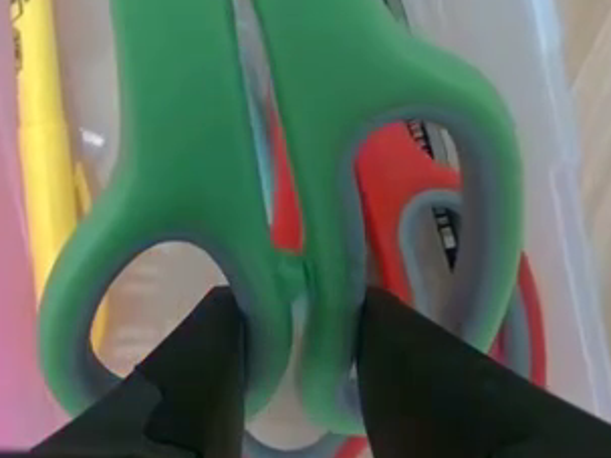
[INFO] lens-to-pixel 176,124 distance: 7.6 centimetres.
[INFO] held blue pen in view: No.
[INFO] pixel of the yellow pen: 41,101
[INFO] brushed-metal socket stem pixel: Not in view.
